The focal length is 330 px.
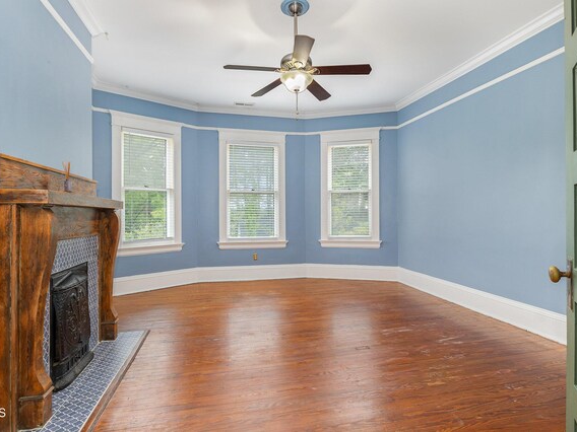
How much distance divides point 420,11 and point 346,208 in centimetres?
314

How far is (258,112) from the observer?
214 inches

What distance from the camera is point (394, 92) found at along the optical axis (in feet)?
15.3

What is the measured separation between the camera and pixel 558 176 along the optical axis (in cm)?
273

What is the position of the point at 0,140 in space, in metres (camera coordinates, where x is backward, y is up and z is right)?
(-1.70, 0.38, -1.45)

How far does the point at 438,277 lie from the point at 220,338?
9.60 feet

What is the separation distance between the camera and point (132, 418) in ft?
6.00

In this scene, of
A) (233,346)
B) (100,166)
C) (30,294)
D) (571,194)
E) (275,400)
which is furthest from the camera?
(100,166)

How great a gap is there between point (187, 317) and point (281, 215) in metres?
2.46

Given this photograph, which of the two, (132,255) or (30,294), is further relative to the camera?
(132,255)

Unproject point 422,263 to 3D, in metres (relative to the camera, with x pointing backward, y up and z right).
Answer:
(-4.66, -0.67, 1.91)

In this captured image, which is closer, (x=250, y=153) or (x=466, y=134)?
(x=466, y=134)

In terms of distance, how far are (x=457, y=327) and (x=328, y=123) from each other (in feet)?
12.0

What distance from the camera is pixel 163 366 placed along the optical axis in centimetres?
244

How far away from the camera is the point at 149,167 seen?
477 centimetres

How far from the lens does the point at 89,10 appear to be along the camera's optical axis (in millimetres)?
2770

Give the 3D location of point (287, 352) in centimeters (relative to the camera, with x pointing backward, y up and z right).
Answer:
(-264, -109, 0)

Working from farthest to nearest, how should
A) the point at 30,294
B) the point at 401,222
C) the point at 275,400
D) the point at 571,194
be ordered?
the point at 401,222 > the point at 275,400 > the point at 30,294 > the point at 571,194

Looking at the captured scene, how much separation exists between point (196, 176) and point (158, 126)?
2.95 ft

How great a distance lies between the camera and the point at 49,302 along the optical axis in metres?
2.02

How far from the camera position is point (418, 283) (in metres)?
4.71

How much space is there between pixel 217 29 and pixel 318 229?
3.37m

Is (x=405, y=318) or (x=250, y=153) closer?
(x=405, y=318)
